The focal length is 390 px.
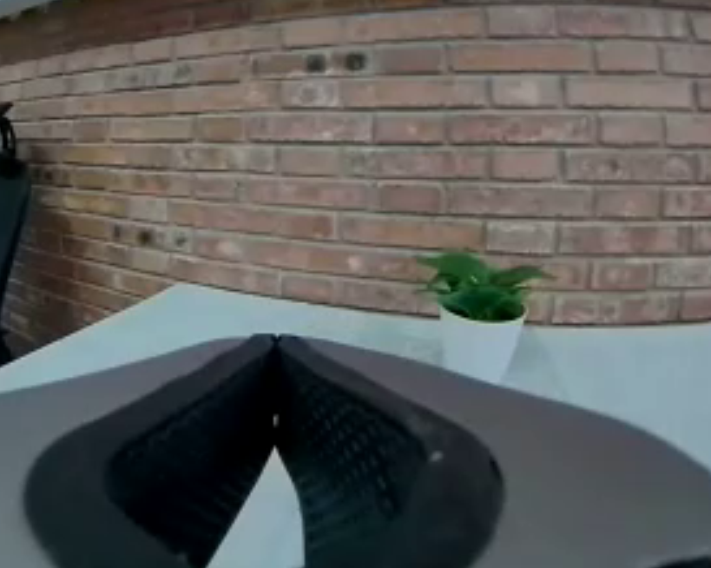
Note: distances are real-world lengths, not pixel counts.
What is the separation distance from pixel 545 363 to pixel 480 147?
33.9 centimetres

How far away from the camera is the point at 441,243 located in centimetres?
67.2

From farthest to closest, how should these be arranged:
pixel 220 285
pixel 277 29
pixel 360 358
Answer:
pixel 220 285 → pixel 277 29 → pixel 360 358

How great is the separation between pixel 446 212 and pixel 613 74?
0.360 m

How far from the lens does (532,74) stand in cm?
55.7

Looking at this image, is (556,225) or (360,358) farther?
(556,225)

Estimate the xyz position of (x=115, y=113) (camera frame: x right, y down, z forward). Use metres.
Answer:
(-0.529, -0.349, 0.709)

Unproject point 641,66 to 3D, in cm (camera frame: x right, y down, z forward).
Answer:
(48.7, -30.8, 52.1)

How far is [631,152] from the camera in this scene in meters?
0.572

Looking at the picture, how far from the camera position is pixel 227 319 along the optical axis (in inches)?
26.25

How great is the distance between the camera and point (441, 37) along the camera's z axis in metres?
0.558

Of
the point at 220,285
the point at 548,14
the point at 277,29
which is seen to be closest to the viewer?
the point at 548,14

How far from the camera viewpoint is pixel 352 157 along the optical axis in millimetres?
649

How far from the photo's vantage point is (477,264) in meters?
0.532

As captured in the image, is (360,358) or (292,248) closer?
(360,358)

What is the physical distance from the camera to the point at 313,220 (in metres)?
0.698

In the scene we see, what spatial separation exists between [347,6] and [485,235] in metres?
0.458

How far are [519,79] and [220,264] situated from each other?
640 mm

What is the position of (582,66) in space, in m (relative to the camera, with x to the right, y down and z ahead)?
(0.381, -0.317, 0.538)

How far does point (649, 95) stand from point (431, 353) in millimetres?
537

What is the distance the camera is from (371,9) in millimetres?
557

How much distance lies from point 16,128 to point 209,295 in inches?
30.03
